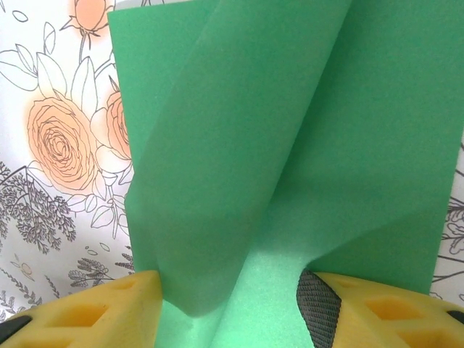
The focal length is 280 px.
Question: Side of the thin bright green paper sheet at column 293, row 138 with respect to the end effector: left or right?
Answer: Right, I think.

